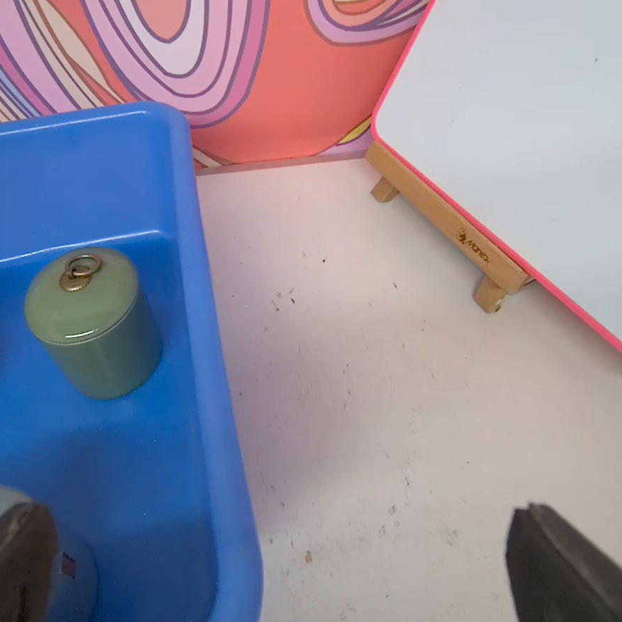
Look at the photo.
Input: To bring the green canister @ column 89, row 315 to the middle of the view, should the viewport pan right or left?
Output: left
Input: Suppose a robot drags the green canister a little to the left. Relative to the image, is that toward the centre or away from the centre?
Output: away from the centre
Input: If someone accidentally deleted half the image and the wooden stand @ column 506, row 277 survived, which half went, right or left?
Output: left
